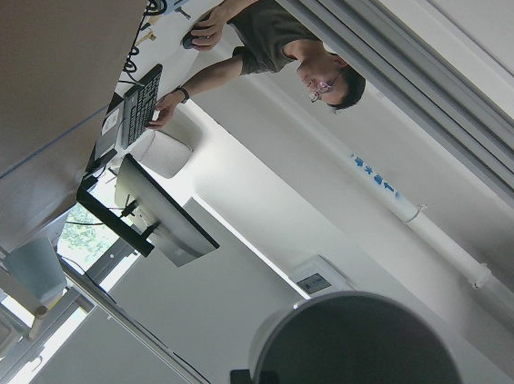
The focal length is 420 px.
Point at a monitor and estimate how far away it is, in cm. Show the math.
Location: (183, 241)
Endpoints: (118, 175), (197, 256)
Size in the image = √((197 - 118)² + (256 - 175)²) = 113 px
True size ≈ 30.6 cm
Distance = focal length × true size / size in the image = 420 × 30.6 / 113 = 113.7 cm
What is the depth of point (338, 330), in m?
0.221
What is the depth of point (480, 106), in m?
0.413
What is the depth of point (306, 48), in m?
1.662
